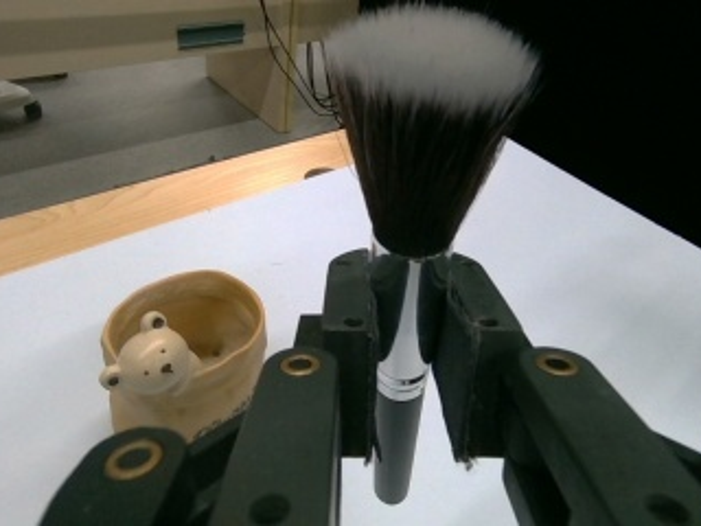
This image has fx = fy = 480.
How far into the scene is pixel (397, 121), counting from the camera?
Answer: 0.07 metres
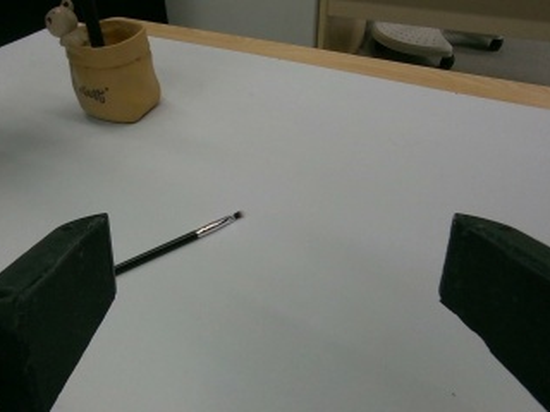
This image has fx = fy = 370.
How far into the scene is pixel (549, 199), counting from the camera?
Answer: 0.28 metres
